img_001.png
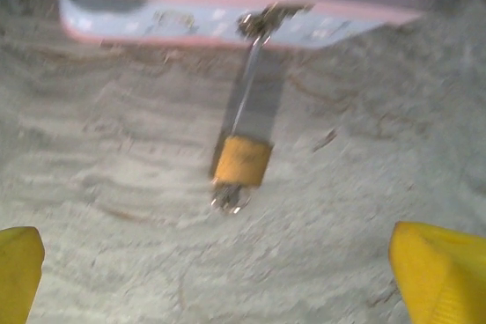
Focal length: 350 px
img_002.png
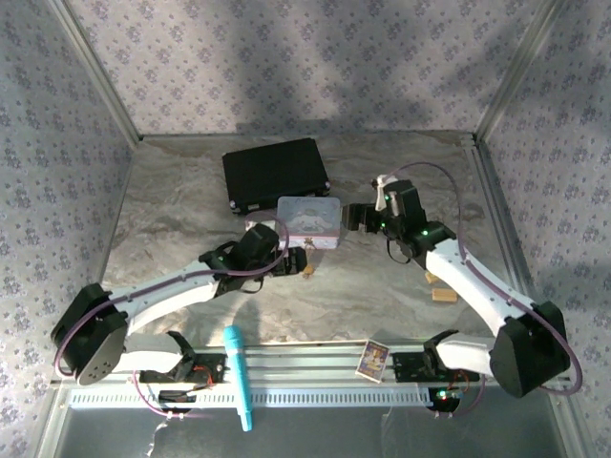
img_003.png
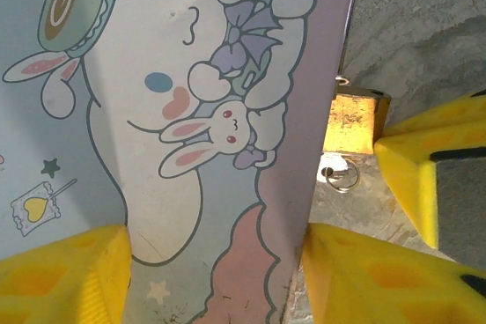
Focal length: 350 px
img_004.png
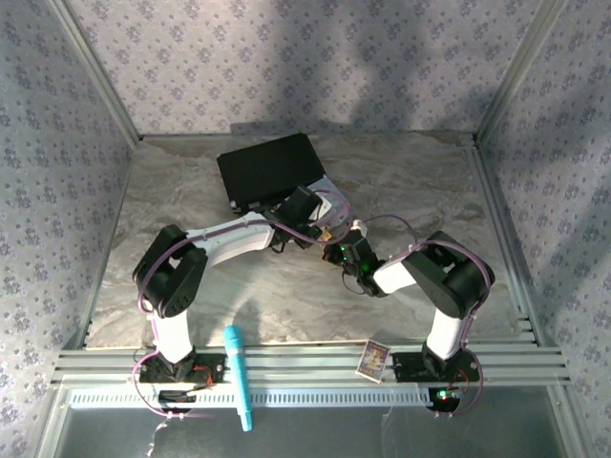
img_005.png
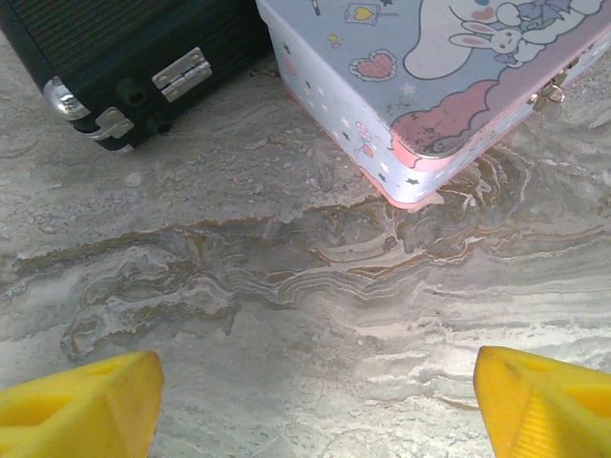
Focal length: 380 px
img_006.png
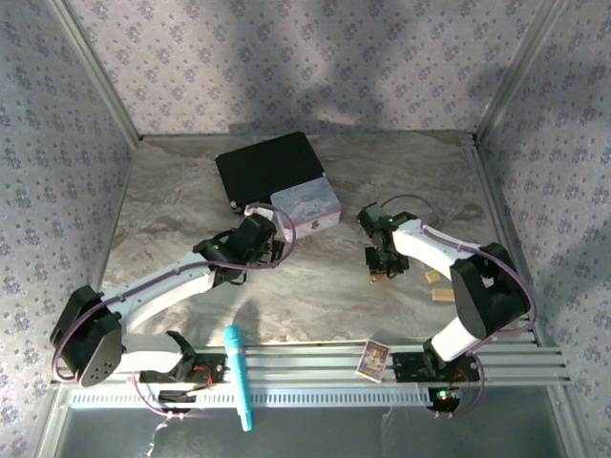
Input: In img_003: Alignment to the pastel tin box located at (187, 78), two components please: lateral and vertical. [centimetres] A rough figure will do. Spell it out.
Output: Left by one centimetre / up by four centimetres
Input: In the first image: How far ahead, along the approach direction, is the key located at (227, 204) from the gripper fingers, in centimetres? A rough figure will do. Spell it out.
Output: Eight centimetres
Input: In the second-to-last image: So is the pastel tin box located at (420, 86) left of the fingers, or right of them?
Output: Right
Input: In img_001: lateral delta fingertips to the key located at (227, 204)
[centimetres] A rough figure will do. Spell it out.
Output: Right by one centimetre
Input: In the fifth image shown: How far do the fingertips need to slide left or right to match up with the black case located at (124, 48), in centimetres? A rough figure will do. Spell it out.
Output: Left by nine centimetres
